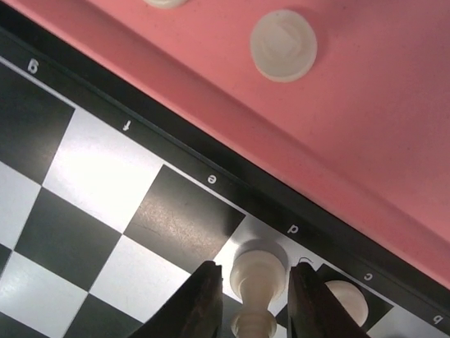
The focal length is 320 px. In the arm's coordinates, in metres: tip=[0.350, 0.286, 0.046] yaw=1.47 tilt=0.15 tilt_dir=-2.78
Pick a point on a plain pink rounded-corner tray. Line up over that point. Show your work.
Plain pink rounded-corner tray: at (396, 135)
Going straight down, the gripper lands at: (258, 279)
Gap right in the image ~ 0.044 m
Gap up in the image ~ 0.038 m
Image right, in the arm's axes = (cos(yaw), sin(yaw)) = (cos(1.47), sin(1.47)) = (0.101, 0.995)
Image up, in the arm's axes = (-sin(yaw), cos(yaw)) = (-0.995, 0.101)
Move = gap right * image right + gap up * image up = 0.044 * (0.101, 0.995) + 0.038 * (-0.995, 0.101) = (-0.033, 0.048) m
Target = tip + move = (0.350, 0.286) + (-0.033, 0.048) = (0.317, 0.334) m
Length of the move = sqrt((-0.033)**2 + 0.048**2) = 0.058 m
Lined up to begin with (within 0.02 m)? 0.058 >= 0.02, so no
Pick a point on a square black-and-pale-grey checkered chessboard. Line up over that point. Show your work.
Square black-and-pale-grey checkered chessboard: at (102, 228)
Going straight down, the gripper lands at: (258, 279)
Gap right in the image ~ -0.056 m
Gap up in the image ~ 0.006 m
Image right, in the arm's axes = (cos(yaw), sin(yaw)) = (cos(1.47), sin(1.47)) = (0.101, 0.995)
Image up, in the arm's axes = (-sin(yaw), cos(yaw)) = (-0.995, 0.101)
Move = gap right * image right + gap up * image up = -0.056 * (0.101, 0.995) + 0.006 * (-0.995, 0.101) = (-0.012, -0.055) m
Target = tip + move = (0.350, 0.286) + (-0.012, -0.055) = (0.338, 0.231) m
Length of the move = sqrt((-0.012)**2 + (-0.055)**2) = 0.056 m
Lined up to begin with (within 0.02 m)? 0.056 >= 0.02, so no
